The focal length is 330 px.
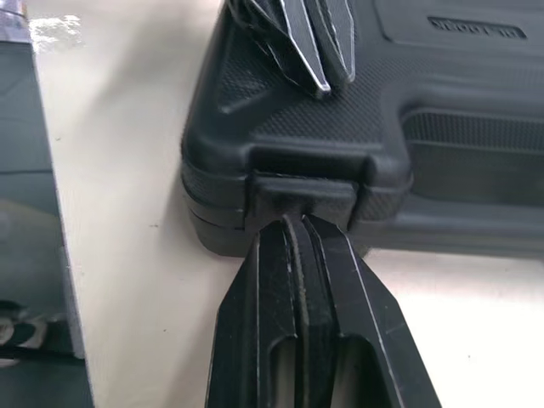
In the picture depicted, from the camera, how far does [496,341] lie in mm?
125

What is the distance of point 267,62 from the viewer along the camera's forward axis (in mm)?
114

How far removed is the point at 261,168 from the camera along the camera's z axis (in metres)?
0.098

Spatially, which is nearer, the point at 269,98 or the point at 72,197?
the point at 269,98

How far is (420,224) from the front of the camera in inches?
4.27

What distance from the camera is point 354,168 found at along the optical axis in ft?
0.317

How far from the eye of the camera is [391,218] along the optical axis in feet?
0.350

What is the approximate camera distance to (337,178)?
99mm

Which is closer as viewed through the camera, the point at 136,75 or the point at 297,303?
the point at 297,303

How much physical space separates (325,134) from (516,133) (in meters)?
0.075

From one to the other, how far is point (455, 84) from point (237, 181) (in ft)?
0.282

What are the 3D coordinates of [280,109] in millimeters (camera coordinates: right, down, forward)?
(2, -29, 101)

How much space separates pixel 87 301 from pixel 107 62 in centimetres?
16.0

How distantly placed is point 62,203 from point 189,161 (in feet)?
0.279

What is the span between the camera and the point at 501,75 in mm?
124

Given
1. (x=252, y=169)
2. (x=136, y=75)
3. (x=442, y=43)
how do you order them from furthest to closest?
(x=136, y=75) > (x=442, y=43) > (x=252, y=169)

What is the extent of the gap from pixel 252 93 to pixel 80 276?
0.307ft

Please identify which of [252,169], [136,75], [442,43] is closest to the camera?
[252,169]

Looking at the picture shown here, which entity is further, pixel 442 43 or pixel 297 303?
pixel 442 43

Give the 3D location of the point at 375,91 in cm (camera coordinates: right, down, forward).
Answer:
(3.4, -3.8, 10.9)

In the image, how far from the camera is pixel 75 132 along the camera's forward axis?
17.5 cm

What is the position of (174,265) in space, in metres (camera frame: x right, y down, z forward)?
(-0.039, 0.024, 0.131)
